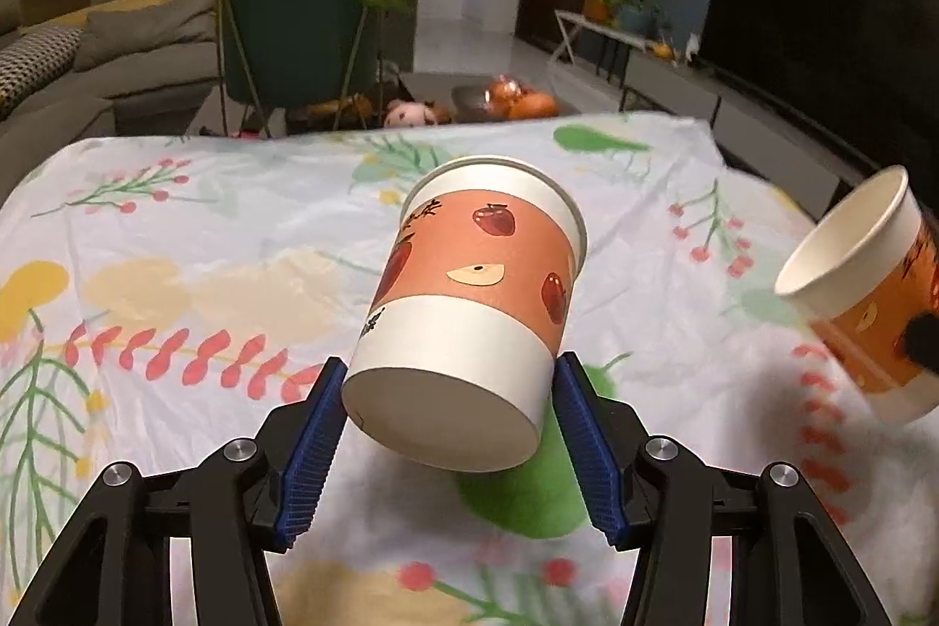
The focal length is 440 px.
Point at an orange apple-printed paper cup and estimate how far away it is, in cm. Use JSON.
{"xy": [480, 295], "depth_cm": 10.3}
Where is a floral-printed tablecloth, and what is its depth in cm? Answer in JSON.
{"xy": [168, 259], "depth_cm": 19.6}
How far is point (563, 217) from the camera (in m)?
0.137
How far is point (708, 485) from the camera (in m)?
0.060
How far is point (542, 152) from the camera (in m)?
0.339
